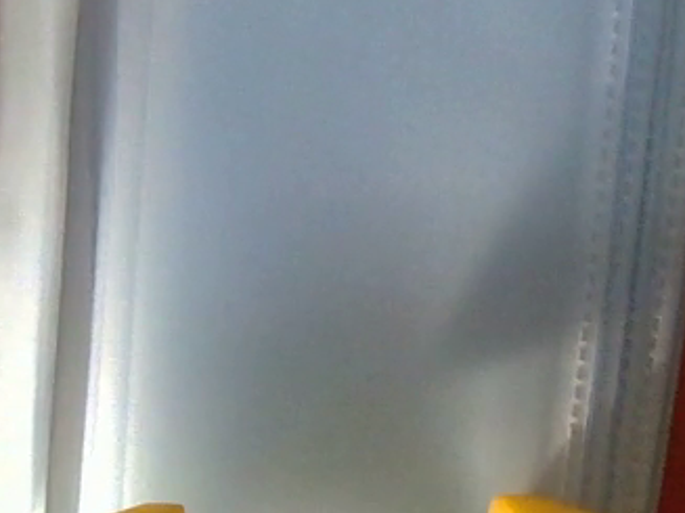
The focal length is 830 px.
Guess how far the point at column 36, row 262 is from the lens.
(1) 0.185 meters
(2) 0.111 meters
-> (2) 0.111 meters
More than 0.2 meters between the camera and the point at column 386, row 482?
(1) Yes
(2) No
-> (2) No
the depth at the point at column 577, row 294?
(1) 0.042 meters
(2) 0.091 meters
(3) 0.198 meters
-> (2) 0.091 meters
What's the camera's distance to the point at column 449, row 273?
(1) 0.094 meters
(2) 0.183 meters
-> (1) 0.094 meters
